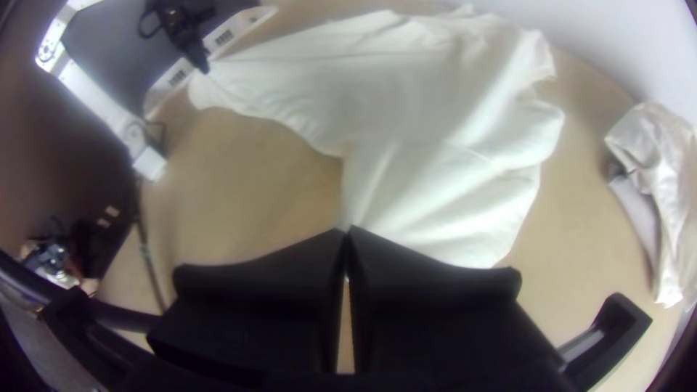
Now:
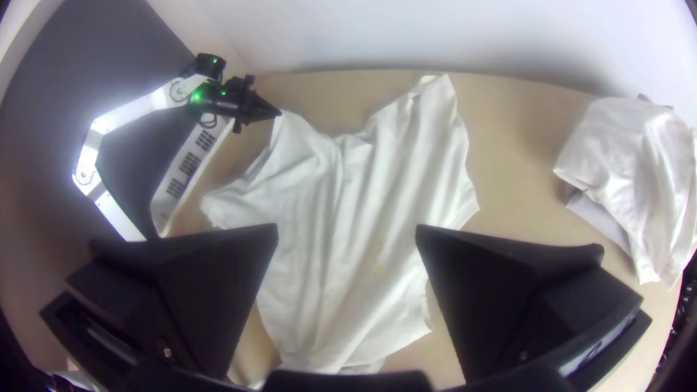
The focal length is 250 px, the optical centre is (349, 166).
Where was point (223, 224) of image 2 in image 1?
[216, 101]
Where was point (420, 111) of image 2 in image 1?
[473, 44]
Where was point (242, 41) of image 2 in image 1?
out of view
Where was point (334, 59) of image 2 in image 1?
out of view
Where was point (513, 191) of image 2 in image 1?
[560, 147]
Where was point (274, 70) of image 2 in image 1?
out of view
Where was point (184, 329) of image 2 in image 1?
on the gripper
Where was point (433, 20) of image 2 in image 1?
out of view
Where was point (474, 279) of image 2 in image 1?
on the gripper
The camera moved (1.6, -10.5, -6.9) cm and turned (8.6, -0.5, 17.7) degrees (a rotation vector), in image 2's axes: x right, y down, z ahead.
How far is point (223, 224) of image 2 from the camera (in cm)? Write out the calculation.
Match in image 1: (216, 101)
Lens distortion: too large to triangulate
Depth by eye ≈ 47.8 cm
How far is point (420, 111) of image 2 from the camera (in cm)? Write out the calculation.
Match in image 1: (473, 44)
Lens distortion: too large to triangulate
Depth by eye ≈ 45.1 cm
